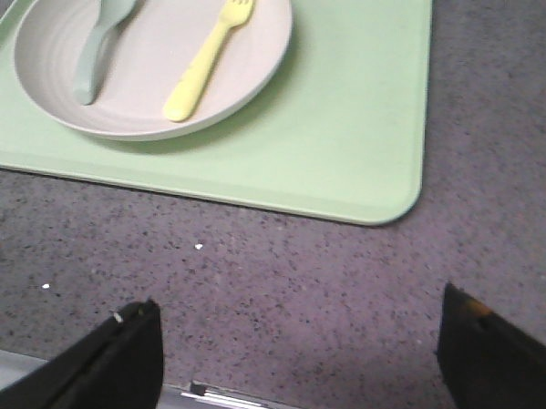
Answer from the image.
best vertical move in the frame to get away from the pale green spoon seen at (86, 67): down
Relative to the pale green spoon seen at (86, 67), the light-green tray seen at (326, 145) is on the right in the image.
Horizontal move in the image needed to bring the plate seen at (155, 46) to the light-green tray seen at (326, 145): right.
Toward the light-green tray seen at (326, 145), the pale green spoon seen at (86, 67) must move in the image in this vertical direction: down.
